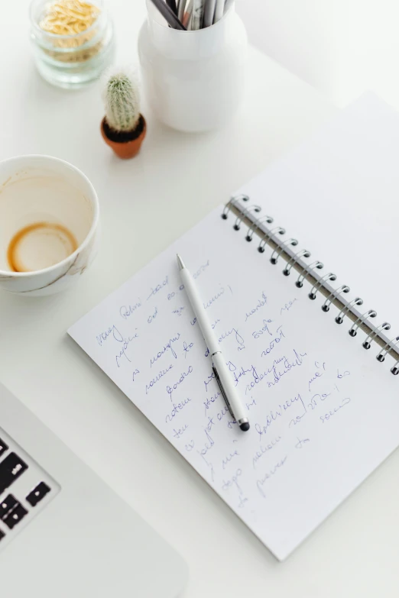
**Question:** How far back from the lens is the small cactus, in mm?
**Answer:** Approximately 701 millimetres

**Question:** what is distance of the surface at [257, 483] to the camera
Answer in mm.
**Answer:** Approximately 640 millimetres

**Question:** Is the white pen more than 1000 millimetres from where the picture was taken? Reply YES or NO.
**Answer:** NO

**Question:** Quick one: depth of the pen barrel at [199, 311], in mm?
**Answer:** Approximately 683 millimetres

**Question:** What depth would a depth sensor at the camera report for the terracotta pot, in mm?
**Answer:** Approximately 732 millimetres

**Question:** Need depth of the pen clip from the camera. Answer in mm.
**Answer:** Approximately 662 millimetres

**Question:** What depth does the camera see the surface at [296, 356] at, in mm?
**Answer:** Approximately 674 millimetres

